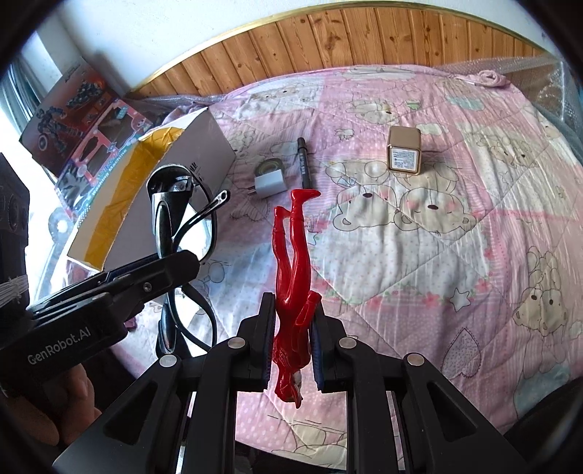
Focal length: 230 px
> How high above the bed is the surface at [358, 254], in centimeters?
0.0 cm
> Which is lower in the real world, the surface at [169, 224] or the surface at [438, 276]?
the surface at [438, 276]
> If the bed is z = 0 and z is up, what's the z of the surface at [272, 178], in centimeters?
1.6 cm
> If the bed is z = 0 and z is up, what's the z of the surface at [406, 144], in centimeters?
4.3 cm
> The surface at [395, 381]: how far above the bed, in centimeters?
13.4 cm
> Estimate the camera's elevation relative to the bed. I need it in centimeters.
22.0 cm
